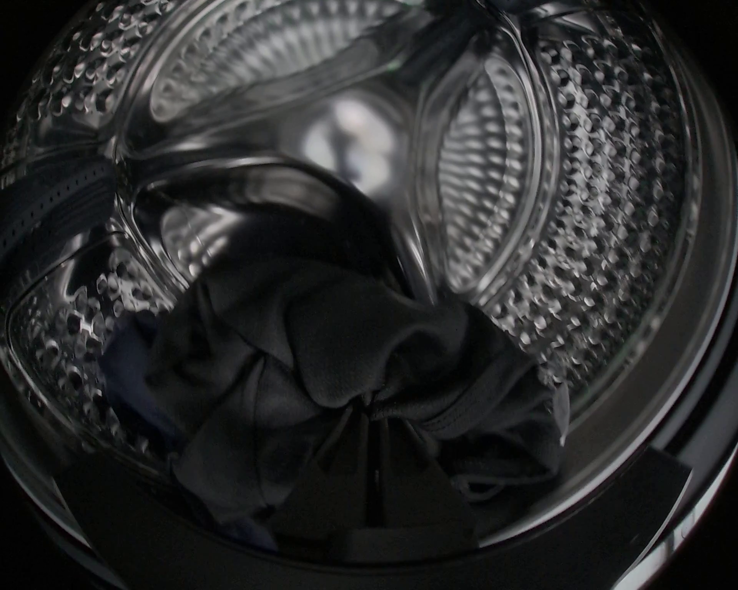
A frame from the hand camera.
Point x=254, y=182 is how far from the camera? ~13.9 centimetres
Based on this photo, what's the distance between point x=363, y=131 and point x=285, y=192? ~7.9 centimetres
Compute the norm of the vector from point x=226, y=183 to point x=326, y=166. ~9.2 centimetres
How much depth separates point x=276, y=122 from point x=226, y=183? ~2.5 centimetres
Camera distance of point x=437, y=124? ~13.0 centimetres
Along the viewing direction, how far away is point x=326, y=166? ~13.6 centimetres
